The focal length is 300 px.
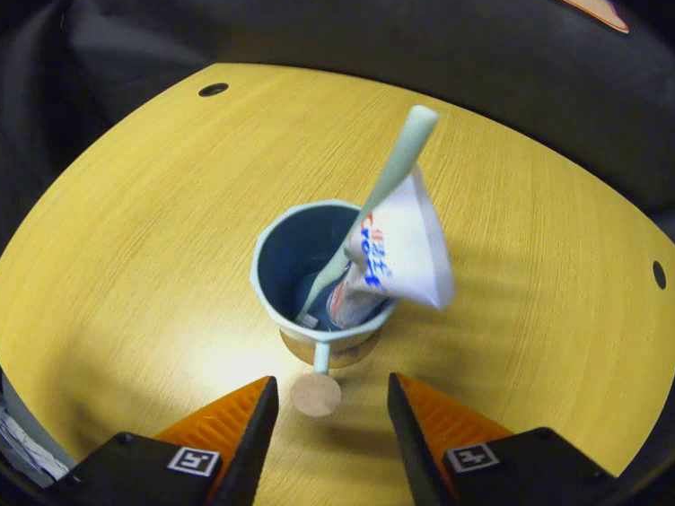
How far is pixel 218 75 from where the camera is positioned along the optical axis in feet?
1.44

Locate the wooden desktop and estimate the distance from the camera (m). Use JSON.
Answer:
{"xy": [117, 273], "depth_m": 0.235}

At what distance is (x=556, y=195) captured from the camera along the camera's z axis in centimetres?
29.9

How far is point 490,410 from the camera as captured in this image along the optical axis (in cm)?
18.0

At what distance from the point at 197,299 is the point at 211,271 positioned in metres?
0.03

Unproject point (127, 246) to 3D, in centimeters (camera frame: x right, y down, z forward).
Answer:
(-22.6, -1.1, 25.1)

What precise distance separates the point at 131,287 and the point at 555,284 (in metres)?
0.43

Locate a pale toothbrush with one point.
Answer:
(402, 156)

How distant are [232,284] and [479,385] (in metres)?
0.23

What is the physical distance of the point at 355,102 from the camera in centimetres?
37.0

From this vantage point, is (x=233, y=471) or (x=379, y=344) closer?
(x=233, y=471)

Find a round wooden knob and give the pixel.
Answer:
(316, 396)

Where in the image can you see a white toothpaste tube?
(406, 246)

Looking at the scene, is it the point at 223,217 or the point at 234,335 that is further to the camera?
the point at 223,217

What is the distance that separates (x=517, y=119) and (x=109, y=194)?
25.45 inches

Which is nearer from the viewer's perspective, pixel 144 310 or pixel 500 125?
pixel 144 310

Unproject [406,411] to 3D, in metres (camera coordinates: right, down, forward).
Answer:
(0.030, 0.077, 0.104)

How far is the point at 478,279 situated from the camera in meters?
0.24

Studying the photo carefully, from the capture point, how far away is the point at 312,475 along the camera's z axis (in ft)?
0.51

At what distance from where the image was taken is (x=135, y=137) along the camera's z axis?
352 mm

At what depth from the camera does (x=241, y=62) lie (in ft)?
1.52

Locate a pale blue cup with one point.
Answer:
(287, 259)
